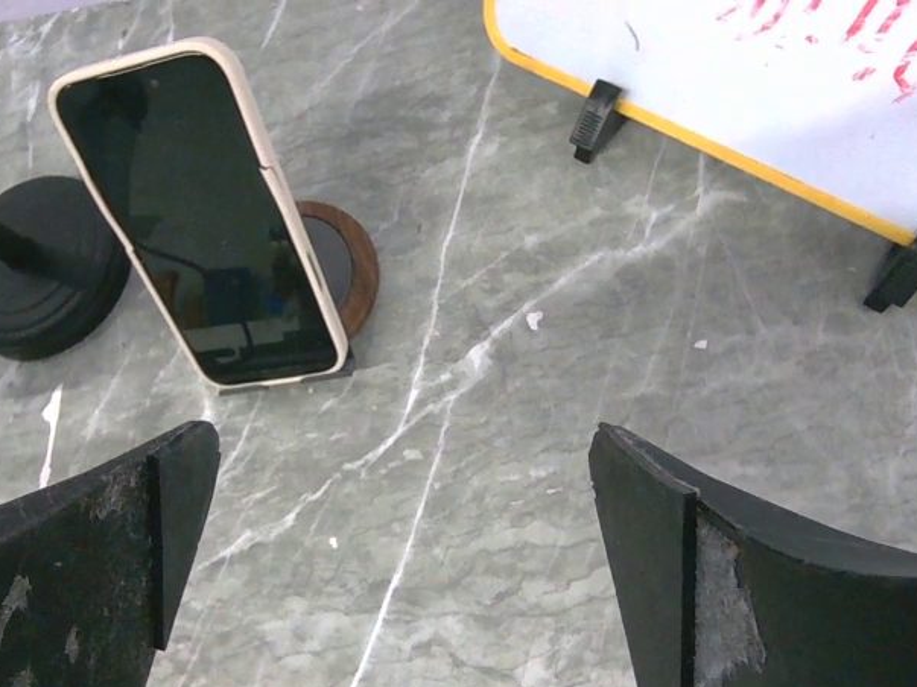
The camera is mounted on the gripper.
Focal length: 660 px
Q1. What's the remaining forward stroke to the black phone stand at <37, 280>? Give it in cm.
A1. 18.7 cm

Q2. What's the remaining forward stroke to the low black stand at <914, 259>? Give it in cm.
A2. 11.9 cm

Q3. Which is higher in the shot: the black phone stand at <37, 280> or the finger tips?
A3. the black phone stand at <37, 280>

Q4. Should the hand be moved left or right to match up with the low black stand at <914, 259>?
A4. right

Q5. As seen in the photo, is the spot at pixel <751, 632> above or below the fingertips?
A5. below

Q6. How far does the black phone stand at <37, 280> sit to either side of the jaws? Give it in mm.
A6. left by 212 mm

